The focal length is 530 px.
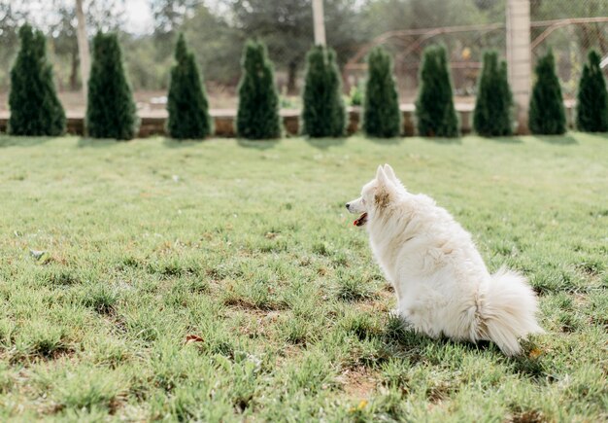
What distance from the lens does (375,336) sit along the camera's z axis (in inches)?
114

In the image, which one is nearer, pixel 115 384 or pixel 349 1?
pixel 115 384

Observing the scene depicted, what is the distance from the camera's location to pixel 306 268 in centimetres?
395

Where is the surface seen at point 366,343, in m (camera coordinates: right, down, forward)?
(0.33, 0.70, 2.79)

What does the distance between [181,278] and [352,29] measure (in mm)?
20945

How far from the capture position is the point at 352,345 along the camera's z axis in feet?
9.16

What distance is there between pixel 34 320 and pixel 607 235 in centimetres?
467

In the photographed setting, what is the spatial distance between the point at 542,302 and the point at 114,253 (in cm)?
301

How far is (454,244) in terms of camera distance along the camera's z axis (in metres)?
2.98

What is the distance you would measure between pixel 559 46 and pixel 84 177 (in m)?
19.8

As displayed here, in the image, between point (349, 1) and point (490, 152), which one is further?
point (349, 1)

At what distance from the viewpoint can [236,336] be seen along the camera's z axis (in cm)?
280

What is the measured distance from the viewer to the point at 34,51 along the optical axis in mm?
9883

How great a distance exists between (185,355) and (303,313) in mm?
852

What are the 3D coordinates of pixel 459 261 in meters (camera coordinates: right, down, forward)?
(0.86, 0.27, 2.90)

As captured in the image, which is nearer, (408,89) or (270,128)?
(270,128)

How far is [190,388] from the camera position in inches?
88.9

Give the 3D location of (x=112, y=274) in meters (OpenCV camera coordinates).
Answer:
(-1.31, 0.43, 3.60)

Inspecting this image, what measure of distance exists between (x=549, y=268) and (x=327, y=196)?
2844mm

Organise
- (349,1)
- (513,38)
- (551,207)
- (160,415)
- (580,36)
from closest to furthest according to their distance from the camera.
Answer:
1. (160,415)
2. (551,207)
3. (513,38)
4. (580,36)
5. (349,1)

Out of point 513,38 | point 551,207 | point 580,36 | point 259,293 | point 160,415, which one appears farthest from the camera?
point 580,36

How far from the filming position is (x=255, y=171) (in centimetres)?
766

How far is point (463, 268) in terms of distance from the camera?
2.86 metres
